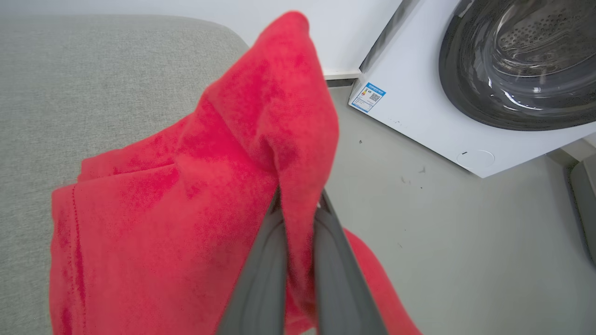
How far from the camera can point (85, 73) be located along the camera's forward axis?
21.3cm

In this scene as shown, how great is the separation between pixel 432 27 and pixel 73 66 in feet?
2.09

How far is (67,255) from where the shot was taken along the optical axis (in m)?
0.15

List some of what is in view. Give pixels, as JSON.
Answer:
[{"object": "white washing machine", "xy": [466, 93]}, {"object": "garment", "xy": [195, 195]}]

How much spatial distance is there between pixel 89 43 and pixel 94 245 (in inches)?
8.56

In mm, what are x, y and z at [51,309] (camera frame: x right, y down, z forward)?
(-163, 96, 139)

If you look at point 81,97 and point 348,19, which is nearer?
point 81,97

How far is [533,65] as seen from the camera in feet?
1.62

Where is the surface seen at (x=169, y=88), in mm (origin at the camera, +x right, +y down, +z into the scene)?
(-134, -81, 237)

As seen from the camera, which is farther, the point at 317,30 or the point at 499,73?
the point at 317,30

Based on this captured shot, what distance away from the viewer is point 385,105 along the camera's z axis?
2.243ft

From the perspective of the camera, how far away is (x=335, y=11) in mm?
619

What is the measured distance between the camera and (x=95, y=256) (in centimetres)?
15.4

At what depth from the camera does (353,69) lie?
33.35 inches

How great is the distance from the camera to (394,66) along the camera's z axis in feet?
1.98

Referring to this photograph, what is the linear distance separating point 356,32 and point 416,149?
0.42 meters

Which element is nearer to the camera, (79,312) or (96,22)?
(79,312)
